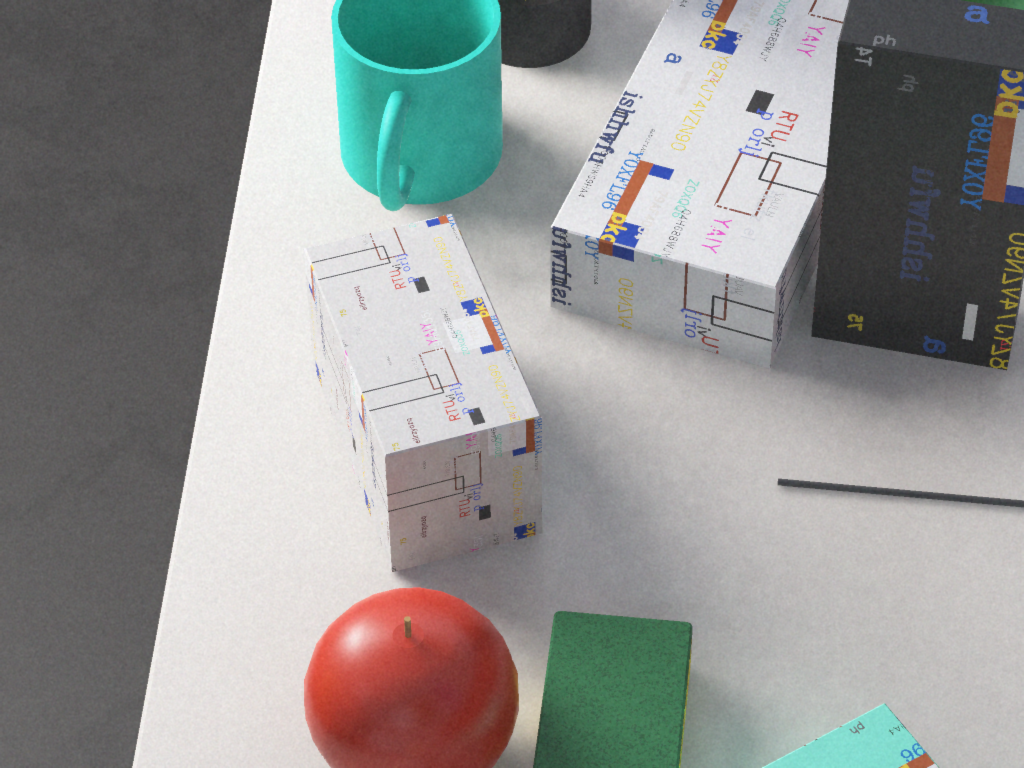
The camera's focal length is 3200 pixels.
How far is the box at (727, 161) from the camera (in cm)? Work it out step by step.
Physical span ≈ 10.3 cm
Edges: (604, 127), (823, 188)
Apparent span = √((823 - 604)² + (188 - 127)²) = 227 px
Distance from the camera = focal length × physical span / apparent span = 3200 × 10.3 / 227 = 145.2 cm
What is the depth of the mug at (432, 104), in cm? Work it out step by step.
Physical span ≈ 7.5 cm
Edges: (337, 106), (501, 103)
Apparent span = √((501 - 337)² + (106 - 103)²) = 164 px
Distance from the camera = focal length × physical span / apparent span = 3200 × 7.5 / 164 = 146.3 cm
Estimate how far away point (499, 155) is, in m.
1.493
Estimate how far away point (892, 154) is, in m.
1.326
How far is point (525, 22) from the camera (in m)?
1.515
